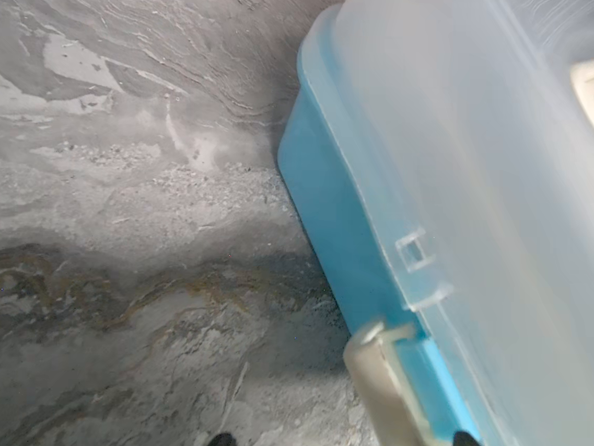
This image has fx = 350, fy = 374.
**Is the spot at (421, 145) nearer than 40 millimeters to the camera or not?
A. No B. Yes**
A. No

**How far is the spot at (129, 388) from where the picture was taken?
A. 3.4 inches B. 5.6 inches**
B. 5.6 inches

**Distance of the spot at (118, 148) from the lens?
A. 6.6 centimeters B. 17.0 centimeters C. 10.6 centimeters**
B. 17.0 centimeters

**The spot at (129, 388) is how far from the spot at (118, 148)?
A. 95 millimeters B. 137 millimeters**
A. 95 millimeters

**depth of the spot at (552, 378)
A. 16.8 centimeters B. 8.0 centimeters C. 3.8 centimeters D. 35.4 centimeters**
B. 8.0 centimeters

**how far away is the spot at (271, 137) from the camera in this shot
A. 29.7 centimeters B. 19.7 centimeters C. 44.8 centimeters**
B. 19.7 centimeters

